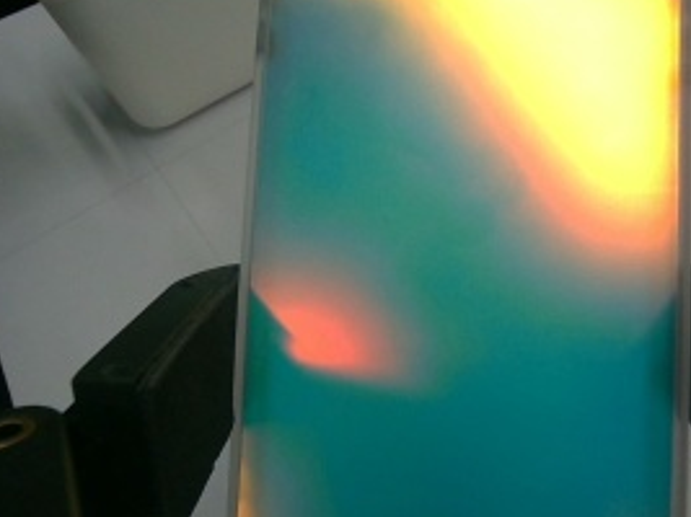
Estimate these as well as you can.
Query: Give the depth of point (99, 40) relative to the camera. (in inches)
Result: Estimated at 11.5 in.
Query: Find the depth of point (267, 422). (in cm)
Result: 8.1 cm, roughly.
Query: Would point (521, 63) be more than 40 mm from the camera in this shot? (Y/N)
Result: Y
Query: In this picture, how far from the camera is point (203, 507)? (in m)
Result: Around 0.214 m.
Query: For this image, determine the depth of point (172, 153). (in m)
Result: I'd say 0.338 m.
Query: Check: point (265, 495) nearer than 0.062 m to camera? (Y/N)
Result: N
